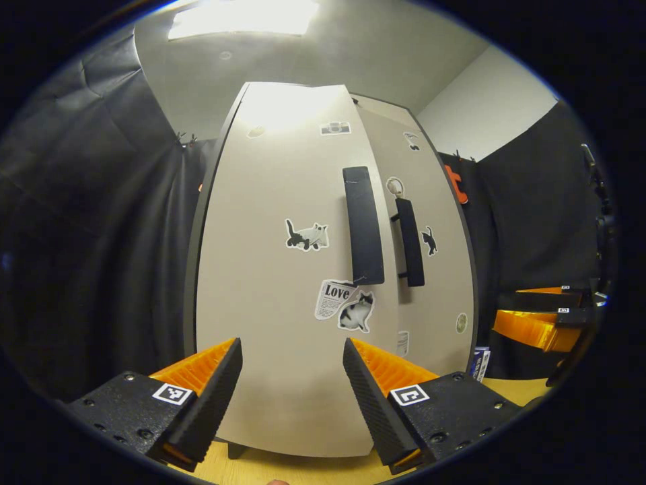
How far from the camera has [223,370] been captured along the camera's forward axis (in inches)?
3.59

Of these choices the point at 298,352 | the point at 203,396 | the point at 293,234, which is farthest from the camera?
the point at 293,234

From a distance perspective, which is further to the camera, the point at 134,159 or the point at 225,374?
the point at 134,159

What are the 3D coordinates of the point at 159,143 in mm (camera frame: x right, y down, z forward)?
(-828, -608, 769)

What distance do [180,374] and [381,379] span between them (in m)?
0.11

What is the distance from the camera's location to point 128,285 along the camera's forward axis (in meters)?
0.49

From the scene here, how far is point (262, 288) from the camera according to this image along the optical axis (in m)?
0.26

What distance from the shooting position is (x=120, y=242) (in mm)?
503

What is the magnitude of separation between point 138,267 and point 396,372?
2.660 feet

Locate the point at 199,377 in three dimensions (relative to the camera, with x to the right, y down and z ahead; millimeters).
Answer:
(-61, 81, 77)

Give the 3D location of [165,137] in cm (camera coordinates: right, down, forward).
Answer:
(-84.8, -68.7, 82.5)

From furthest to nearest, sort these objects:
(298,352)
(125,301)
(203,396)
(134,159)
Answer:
(134,159) → (125,301) → (298,352) → (203,396)

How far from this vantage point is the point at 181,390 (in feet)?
0.18

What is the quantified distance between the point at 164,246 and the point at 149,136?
637 mm

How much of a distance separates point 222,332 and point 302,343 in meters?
0.10

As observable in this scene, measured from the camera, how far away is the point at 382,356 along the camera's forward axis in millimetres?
113

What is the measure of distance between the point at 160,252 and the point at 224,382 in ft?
2.63

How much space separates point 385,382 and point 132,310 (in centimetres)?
79.5

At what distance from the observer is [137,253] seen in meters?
0.55

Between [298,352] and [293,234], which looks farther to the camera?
[293,234]

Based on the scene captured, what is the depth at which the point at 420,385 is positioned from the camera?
0.07 meters

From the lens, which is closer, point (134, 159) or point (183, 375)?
point (183, 375)

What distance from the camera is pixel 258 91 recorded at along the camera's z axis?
1.407 feet
